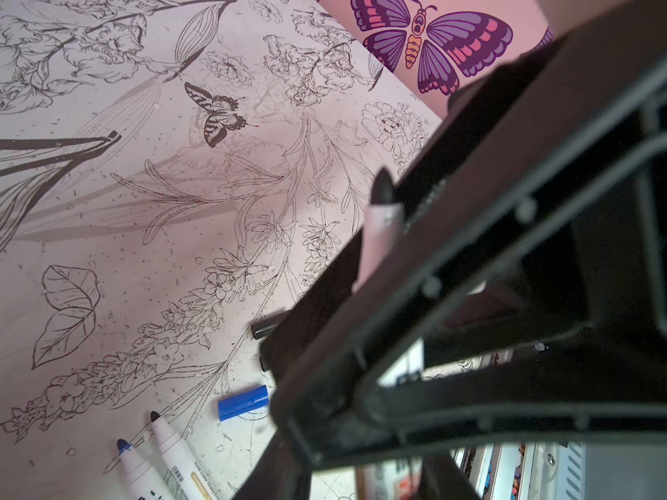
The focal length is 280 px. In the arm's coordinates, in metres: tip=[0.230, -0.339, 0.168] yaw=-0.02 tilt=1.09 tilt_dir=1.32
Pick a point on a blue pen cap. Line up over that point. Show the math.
Blue pen cap: at (250, 400)
Going straight down, the gripper lands at: (271, 425)
Offset right in the picture ≈ -0.019 m
Offset up in the picture ≈ 0.015 m
Picture right, in the arm's axes = (cos(yaw), sin(yaw)) = (cos(-0.02), sin(-0.02)) = (1.000, -0.020)
Picture up, in the arm's axes = (-sin(yaw), cos(yaw)) = (0.020, 1.000)
Move = offset right × picture right + offset up × picture up = -0.019 × (1.000, -0.020) + 0.015 × (0.020, 1.000) = (-0.019, 0.015) m
Goal = tip + move = (0.230, -0.339) + (-0.019, 0.015) = (0.211, -0.324) m
Length of the move = √((-0.019)² + 0.015²) = 0.024 m
Lined up before moving (within 0.02 m)? 0.024 ≥ 0.02, so no
